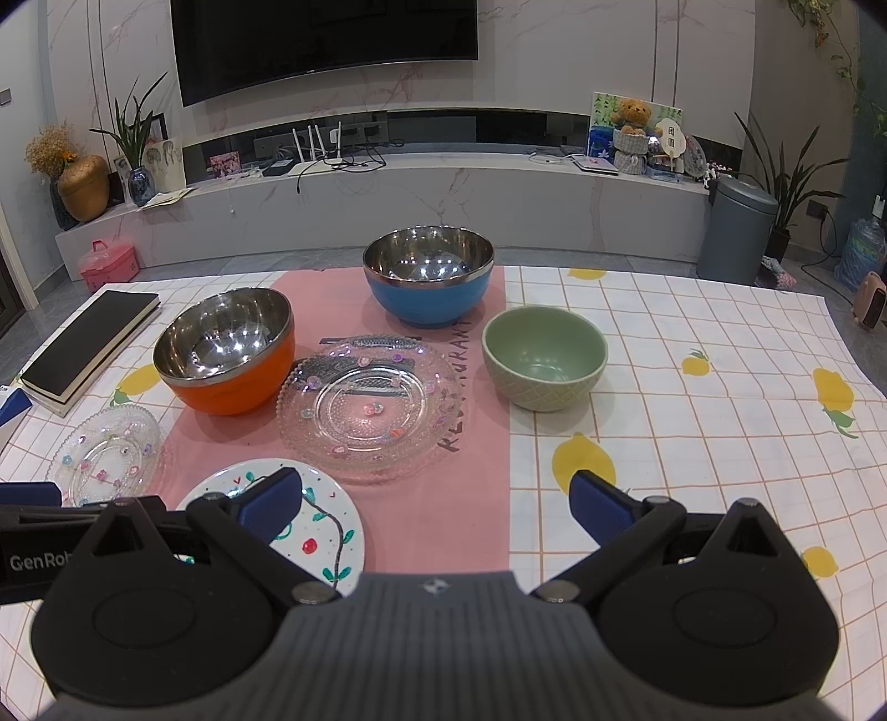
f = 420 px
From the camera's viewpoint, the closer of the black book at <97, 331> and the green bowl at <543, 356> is the green bowl.
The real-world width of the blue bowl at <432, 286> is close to 4.4 in.
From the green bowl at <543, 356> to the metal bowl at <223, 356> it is 11.3 in.
